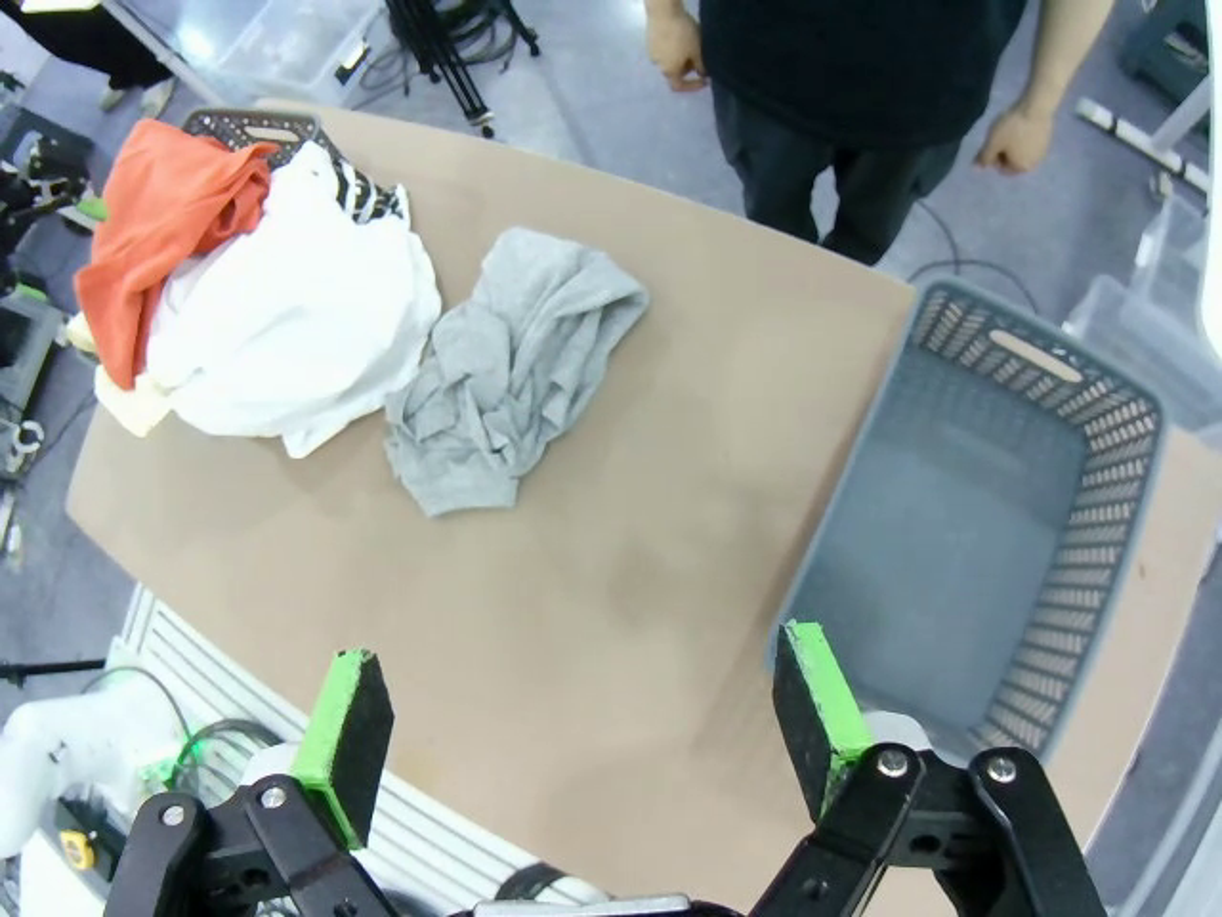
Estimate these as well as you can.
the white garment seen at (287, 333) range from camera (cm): 51.6
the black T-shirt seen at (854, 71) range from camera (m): 0.578
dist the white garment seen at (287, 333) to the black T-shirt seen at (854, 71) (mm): 583
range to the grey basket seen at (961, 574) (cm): 52.3
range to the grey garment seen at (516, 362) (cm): 55.7
